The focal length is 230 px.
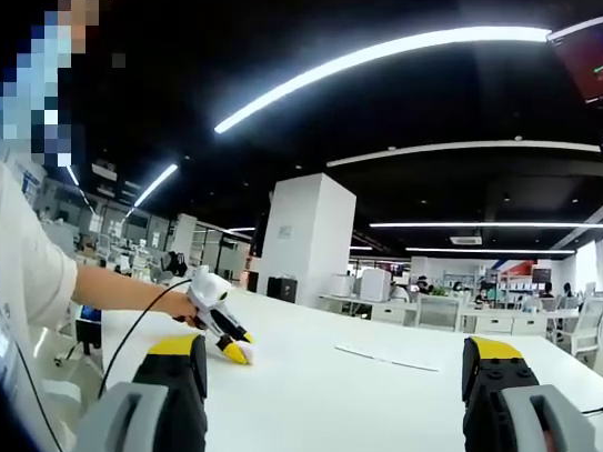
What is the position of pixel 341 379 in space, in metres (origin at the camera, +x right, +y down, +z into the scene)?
(0.068, 0.293, 0.376)

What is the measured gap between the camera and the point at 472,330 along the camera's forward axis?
173.7cm

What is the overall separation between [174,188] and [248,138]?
121.59 inches

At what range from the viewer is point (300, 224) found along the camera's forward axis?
3.619m

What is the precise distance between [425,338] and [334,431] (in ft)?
2.378

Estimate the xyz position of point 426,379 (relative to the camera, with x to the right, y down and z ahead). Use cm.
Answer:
(25.0, 31.9, 35.8)

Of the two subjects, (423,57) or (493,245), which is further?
(493,245)

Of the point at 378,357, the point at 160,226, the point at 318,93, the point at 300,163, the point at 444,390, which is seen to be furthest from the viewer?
the point at 160,226

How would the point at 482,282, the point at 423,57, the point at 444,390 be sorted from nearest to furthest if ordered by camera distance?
the point at 444,390 < the point at 423,57 < the point at 482,282

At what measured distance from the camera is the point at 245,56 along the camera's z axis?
187.9 centimetres

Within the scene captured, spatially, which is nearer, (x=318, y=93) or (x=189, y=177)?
(x=318, y=93)

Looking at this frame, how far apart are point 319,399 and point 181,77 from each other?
3168mm

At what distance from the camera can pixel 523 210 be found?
304.2 cm

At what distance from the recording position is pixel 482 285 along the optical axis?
14.012 ft

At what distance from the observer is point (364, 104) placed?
91.84 inches

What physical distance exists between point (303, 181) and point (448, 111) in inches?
97.68

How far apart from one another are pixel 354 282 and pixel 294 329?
2405 millimetres

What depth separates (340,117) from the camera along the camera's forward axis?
8.566 ft

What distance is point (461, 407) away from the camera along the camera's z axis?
0.218 m

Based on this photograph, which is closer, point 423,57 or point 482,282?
point 423,57

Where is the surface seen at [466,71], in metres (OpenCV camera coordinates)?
(1.475, -1.518, 1.438)

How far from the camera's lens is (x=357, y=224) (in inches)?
207.68

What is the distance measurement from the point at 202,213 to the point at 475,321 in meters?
6.374
